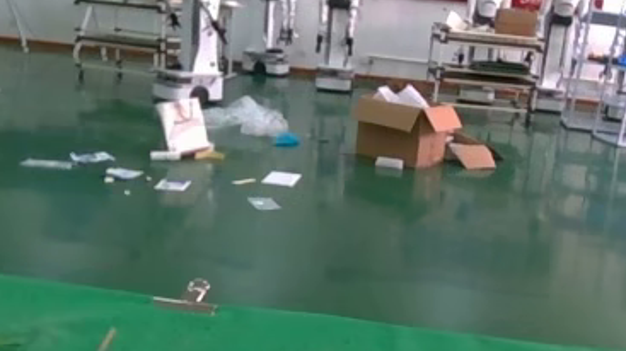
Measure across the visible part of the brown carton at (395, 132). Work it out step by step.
True size ≈ 58.6 cm
Edges: (358, 127), (447, 139)
Size in pixels = √((447 − 358)² + (139 − 127)²) = 90 px
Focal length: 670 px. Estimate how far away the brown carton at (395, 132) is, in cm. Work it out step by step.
Depth = focal length × true size ÷ size in pixels = 670 × 58.6 ÷ 90 = 436.2 cm
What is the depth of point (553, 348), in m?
0.761
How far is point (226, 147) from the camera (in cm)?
441.1
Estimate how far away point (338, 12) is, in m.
6.605
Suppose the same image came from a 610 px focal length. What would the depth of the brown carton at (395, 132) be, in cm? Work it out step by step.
Depth = focal length × true size ÷ size in pixels = 610 × 58.6 ÷ 90 = 397.2 cm
